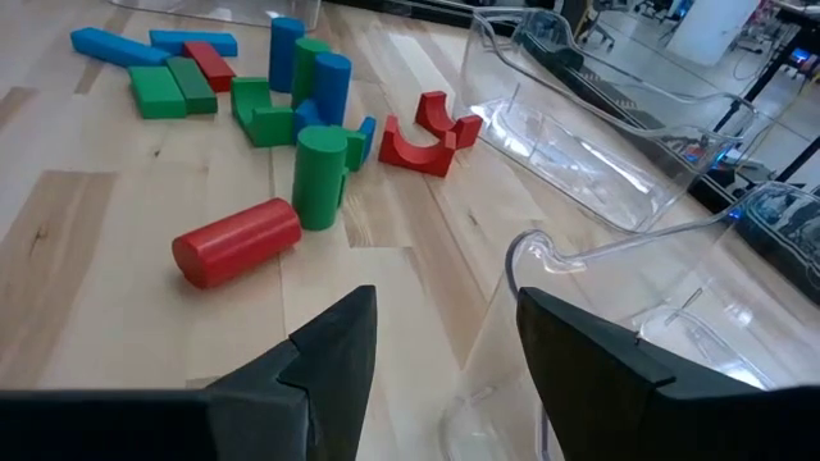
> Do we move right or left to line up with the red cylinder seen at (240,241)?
I'd say left.
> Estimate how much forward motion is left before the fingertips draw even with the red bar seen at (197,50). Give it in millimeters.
I'd say 324 mm.
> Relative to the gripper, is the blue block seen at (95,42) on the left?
yes
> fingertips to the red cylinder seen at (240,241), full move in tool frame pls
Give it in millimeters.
You'd move 107 mm left, 26 mm down and 107 mm forward.
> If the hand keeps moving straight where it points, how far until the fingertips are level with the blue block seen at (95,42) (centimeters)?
28.7 cm or so.
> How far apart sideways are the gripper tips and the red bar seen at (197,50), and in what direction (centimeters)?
Something like 22.1 cm left.
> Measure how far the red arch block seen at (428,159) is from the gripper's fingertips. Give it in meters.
0.259 m away.
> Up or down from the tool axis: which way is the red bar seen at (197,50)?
For pointing at the red bar seen at (197,50), the required vertical shift in the end effector's frame is up.
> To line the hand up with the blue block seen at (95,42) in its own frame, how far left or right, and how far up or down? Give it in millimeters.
The in-plane displacement from the gripper axis to the blue block seen at (95,42) amounts to 289 mm left and 84 mm up.
